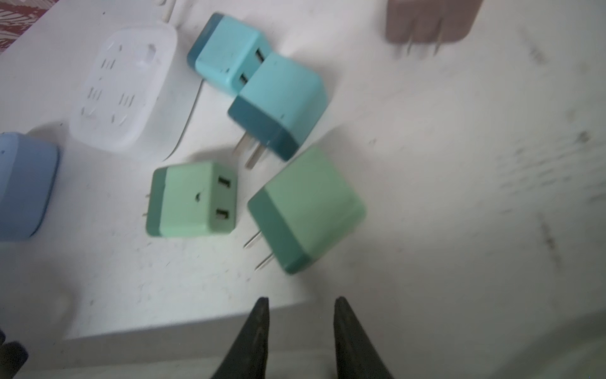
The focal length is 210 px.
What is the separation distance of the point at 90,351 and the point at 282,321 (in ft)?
0.501

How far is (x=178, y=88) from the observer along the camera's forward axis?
6.06 inches

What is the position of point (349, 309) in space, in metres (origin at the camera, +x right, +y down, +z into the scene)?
(0.019, 0.046, 0.084)

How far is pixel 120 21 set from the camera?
23.3 cm

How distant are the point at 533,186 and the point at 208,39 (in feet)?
0.613

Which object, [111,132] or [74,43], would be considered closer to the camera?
[111,132]

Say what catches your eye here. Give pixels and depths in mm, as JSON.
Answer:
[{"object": "light green plug", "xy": [193, 199], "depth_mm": 117}]

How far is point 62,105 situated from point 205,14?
0.654 ft

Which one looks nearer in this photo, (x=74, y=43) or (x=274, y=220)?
(x=274, y=220)

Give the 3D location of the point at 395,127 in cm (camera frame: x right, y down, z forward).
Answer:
(5.0, -2.9, 11.4)

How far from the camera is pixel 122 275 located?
157mm

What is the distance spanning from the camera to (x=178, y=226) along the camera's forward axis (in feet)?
0.382

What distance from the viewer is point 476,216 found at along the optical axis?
0.095m

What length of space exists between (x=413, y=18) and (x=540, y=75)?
6.2 cm

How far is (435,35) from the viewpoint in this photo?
112 millimetres

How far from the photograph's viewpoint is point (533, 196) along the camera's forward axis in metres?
0.090

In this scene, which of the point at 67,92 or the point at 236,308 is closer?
the point at 236,308

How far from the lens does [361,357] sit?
0.062m
